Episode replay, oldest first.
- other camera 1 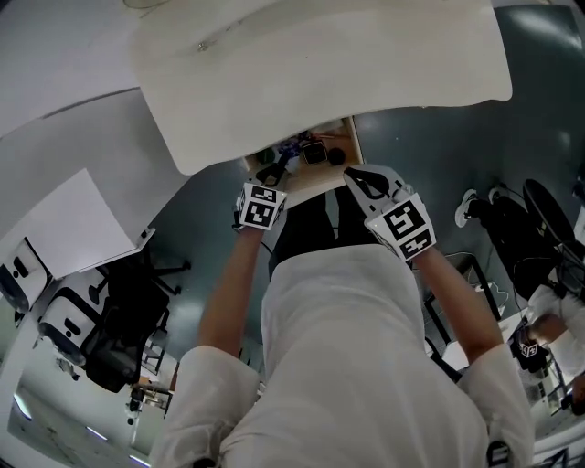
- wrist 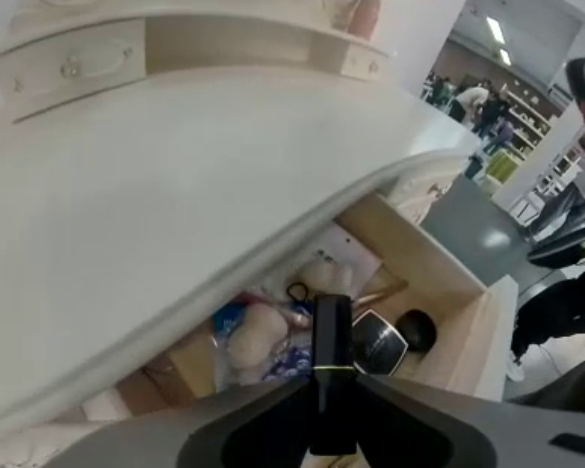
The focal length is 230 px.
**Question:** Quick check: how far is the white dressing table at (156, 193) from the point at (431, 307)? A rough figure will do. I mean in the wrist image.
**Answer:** Roughly 294 mm.

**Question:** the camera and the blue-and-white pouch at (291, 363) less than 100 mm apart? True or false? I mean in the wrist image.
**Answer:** false

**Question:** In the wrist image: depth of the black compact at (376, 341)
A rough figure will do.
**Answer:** I'd say 197 mm.

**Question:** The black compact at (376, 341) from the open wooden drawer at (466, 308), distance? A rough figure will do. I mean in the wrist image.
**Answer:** Estimated: 112 mm.

